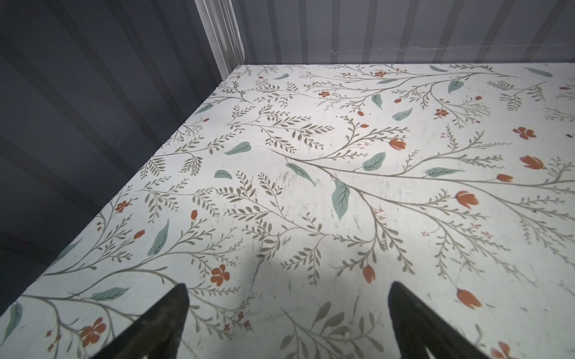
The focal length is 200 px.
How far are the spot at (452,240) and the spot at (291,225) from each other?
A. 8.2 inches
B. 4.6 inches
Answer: B. 4.6 inches
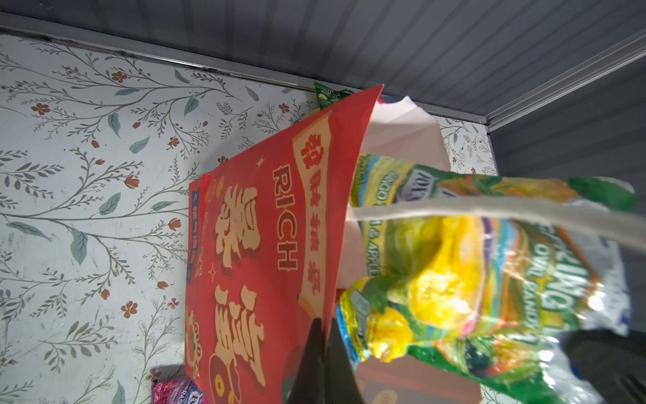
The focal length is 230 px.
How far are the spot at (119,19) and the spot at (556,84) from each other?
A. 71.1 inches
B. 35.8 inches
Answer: B. 35.8 inches
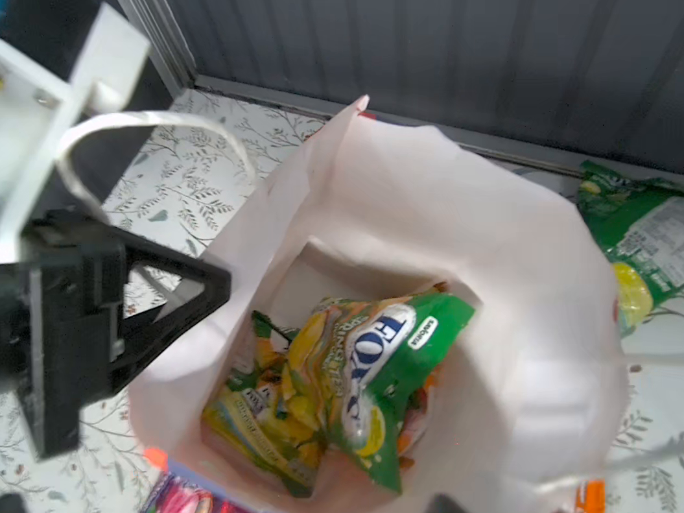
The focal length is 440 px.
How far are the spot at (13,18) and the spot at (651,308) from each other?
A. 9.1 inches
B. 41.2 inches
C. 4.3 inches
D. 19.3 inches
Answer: D. 19.3 inches
